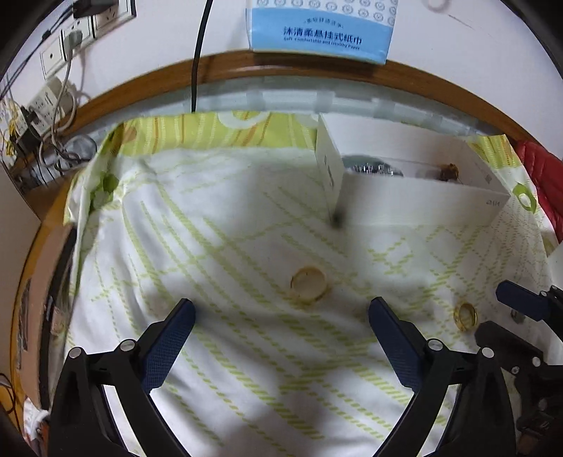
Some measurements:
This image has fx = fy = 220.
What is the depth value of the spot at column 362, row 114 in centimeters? From the lens, the spot at column 362, row 114 is about 27.0 centimetres away.
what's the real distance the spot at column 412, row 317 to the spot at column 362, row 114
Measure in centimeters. A straight line from the spot at column 412, row 317 to the spot at column 362, row 114 would be 28.7 centimetres long.
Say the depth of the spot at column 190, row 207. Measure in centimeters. From the look of it, the spot at column 190, row 207 is 15.8 centimetres from the camera.
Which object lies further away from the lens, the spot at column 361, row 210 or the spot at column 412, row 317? Comparing the spot at column 412, row 317 and the spot at column 361, row 210, the more distant object is the spot at column 361, row 210.
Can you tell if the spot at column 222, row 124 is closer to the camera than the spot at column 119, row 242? No.
